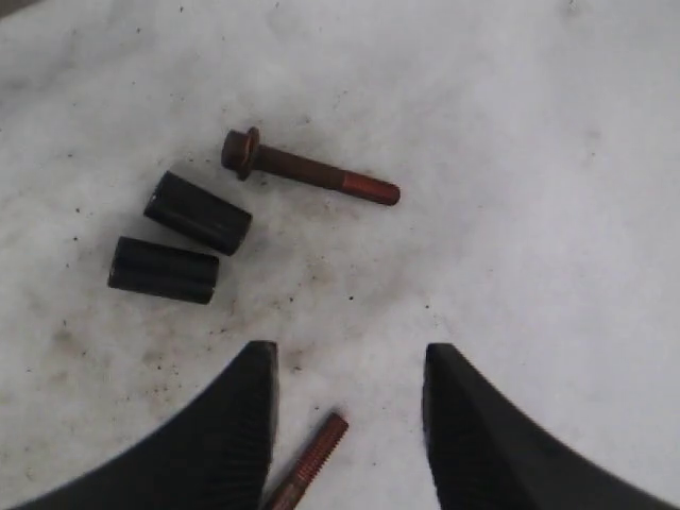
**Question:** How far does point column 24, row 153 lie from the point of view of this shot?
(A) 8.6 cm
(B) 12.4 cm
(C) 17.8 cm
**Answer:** C

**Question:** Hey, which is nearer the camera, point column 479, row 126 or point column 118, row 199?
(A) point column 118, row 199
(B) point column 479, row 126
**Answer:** A

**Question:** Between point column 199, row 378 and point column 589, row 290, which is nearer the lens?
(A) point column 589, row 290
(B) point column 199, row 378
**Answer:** B

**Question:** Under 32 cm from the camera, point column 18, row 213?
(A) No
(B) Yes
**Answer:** B

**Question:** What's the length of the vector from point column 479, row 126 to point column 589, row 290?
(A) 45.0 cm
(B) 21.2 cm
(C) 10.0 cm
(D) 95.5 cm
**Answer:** C

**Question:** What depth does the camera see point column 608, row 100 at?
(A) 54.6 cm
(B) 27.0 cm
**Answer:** B

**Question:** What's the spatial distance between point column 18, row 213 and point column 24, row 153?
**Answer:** 2.0 cm

